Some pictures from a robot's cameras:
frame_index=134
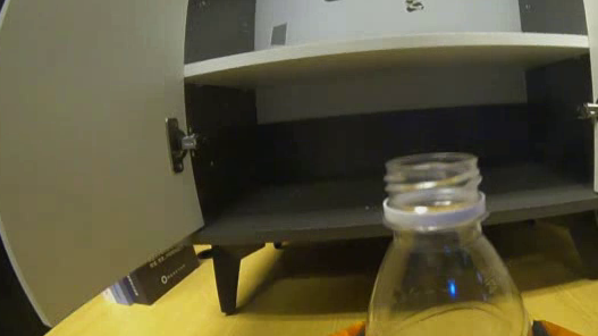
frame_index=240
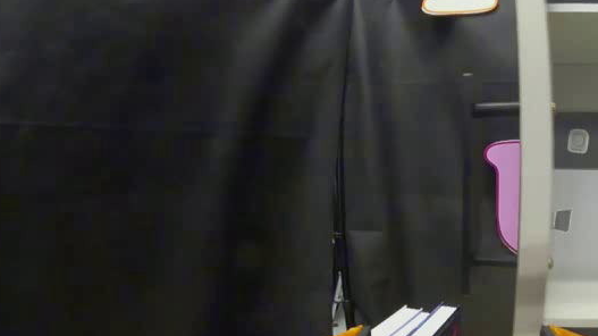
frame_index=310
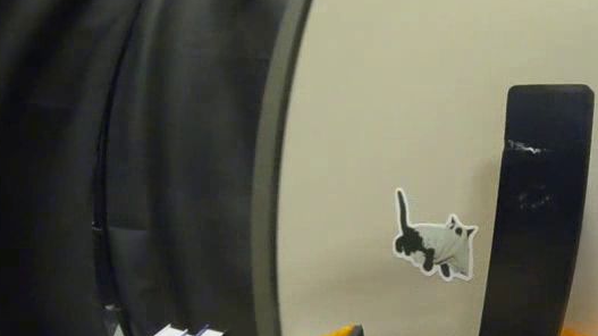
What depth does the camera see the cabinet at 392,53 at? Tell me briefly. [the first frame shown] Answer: I'd say 351 millimeters.
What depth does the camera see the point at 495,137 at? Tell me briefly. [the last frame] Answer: Depth: 118 millimeters.
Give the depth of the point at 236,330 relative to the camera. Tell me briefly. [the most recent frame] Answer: 688 millimeters or so.
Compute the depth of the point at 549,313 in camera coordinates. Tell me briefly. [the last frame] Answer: Looks like 85 millimeters.
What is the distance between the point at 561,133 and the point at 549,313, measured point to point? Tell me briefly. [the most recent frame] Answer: I'd say 66 millimeters.
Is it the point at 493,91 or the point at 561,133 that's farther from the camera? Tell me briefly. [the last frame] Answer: Looks like the point at 493,91.
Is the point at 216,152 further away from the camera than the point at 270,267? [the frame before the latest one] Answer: No.
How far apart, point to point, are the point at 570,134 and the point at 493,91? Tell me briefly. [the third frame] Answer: My estimate is 44 millimeters.
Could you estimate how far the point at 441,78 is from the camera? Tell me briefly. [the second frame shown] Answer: Close to 684 millimeters.
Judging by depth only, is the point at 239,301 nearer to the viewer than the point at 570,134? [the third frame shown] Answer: No.
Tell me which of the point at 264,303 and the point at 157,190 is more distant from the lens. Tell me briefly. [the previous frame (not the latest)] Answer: The point at 264,303 is more distant.
